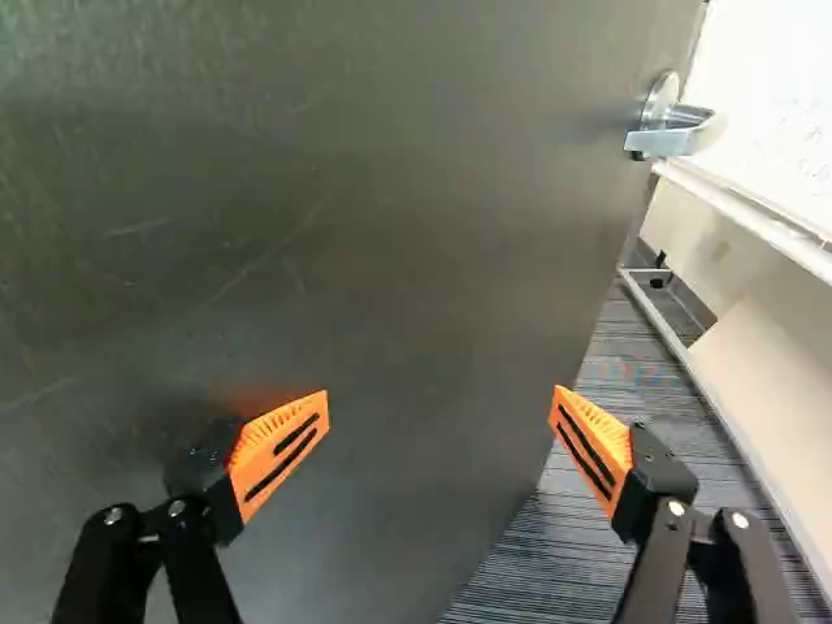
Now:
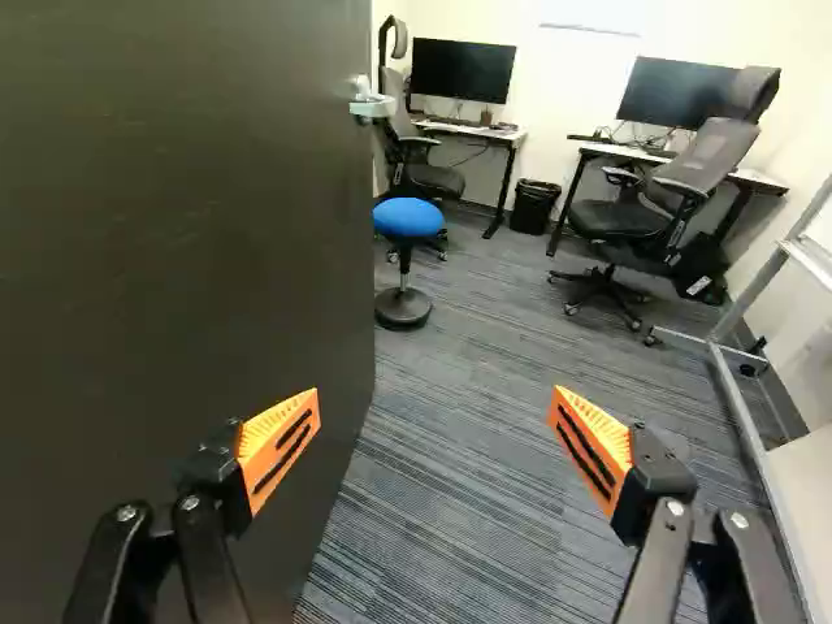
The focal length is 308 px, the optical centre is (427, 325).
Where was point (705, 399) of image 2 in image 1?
[627, 319]
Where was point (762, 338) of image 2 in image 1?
[661, 252]
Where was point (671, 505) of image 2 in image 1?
on the gripper
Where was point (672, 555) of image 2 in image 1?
on the gripper
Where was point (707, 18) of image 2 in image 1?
out of view
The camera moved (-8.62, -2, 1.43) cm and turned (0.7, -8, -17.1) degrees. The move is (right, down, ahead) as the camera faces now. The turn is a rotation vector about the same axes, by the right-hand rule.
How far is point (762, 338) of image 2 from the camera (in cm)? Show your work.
In image 1: (661, 252)
Lens distortion: too large to triangulate
Depth by eye ≈ 158.9 cm
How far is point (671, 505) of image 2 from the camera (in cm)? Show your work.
In image 1: it moves with the camera, so can't triangulate
Depth by eye ≈ 10.4 cm
